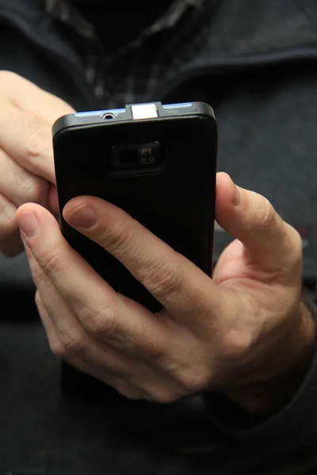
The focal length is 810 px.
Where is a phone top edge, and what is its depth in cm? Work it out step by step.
Pixel: (131, 116)
Endpoints: (54, 124), (211, 107)
Span in the image = √((211 − 54)² + (124 − 107)²) = 158 px
Real span ≈ 6.6 cm
Distance = focal length × real span / span in the image = 810 × 6.6 / 158 = 33.8 cm
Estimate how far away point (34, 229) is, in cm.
38.0
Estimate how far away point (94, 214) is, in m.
0.354
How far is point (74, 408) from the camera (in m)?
0.486
